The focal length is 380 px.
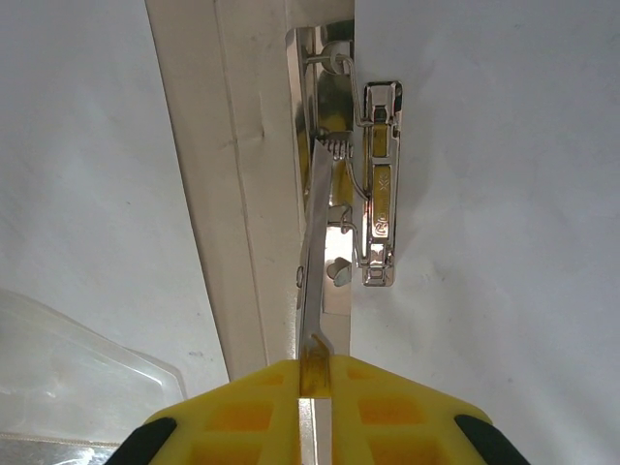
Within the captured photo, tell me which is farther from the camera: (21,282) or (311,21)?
(21,282)

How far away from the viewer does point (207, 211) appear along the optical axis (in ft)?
0.438

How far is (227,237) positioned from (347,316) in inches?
2.15

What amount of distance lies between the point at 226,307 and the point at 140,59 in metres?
0.093

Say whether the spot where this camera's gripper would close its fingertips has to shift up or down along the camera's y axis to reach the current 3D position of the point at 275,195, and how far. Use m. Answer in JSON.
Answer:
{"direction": "up", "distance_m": 0.048}

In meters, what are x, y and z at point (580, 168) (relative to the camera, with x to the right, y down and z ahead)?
(0.081, -0.020, 0.112)

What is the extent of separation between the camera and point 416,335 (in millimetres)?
150

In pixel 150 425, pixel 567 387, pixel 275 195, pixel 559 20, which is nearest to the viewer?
pixel 150 425

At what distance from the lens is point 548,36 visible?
98mm

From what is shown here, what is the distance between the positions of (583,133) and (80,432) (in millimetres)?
271

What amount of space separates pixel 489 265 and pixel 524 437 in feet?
0.323

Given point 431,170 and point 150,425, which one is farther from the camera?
point 431,170

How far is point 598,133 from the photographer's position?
4.23 inches

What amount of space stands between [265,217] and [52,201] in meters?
0.081

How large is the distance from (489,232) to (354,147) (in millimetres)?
55

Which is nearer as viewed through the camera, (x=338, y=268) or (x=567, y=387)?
(x=338, y=268)

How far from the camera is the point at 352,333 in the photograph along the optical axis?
0.153 metres

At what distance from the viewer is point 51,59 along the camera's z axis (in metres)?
0.114

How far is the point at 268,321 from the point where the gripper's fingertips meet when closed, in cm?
6.4

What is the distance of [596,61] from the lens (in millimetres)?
99

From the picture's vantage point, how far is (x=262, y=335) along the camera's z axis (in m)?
0.159

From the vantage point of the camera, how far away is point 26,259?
154 millimetres

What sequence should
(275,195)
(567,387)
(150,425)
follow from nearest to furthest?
(150,425) < (275,195) < (567,387)

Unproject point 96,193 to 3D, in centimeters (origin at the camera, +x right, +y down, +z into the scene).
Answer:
(-7.7, -1.4, 13.5)

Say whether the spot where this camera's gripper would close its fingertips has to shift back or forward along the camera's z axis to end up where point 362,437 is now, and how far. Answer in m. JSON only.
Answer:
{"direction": "back", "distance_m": 0.036}

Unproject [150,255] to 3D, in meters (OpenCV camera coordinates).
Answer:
(-0.062, 0.009, 0.145)

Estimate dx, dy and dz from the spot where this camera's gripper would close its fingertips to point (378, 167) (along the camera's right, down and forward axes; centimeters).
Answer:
(1.9, -5.5, 2.1)
